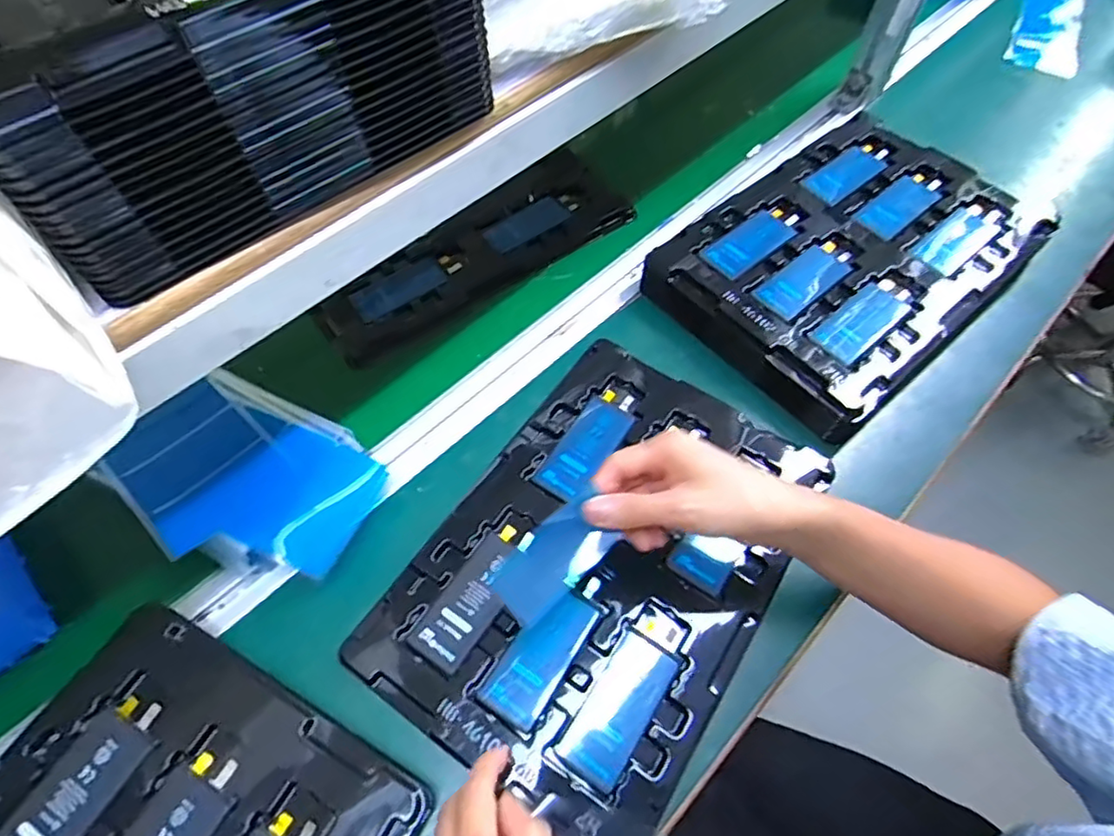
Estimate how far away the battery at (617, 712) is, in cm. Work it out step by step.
Edge pixels: (658, 646), (579, 777)
True size ≈ 10.3 cm
Apparent size = √((658 - 579)² + (777 - 646)²) = 153 px
Focal length ≈ 630 px
Distance from the camera = focal length · true size / apparent size = 630 · 10.3 / 153 = 42.4 cm
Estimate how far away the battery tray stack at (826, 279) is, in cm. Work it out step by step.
Edge pixels: (734, 368), (955, 159)
True size ≈ 29.4 cm
Apparent size = √((955 - 734)² + (368 - 159)²) = 304 px
Distance from the camera = focal length · true size / apparent size = 630 · 29.4 / 304 = 60.9 cm
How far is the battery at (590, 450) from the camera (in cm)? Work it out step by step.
Edge pixels: (614, 404), (554, 494)
True size ≈ 8.9 cm
Apparent size = √((614 - 554)² + (494 - 404)²) = 108 px
Distance from the camera = focal length · true size / apparent size = 630 · 8.9 / 108 = 51.9 cm
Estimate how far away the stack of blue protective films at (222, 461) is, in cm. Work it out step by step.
Edge pixels: (159, 405), (331, 568)
True size ≈ 17.8 cm
Apparent size = √((331 - 159)² + (568 - 405)²) = 237 px
Distance from the camera = focal length · true size / apparent size = 630 · 17.8 / 237 = 47.3 cm
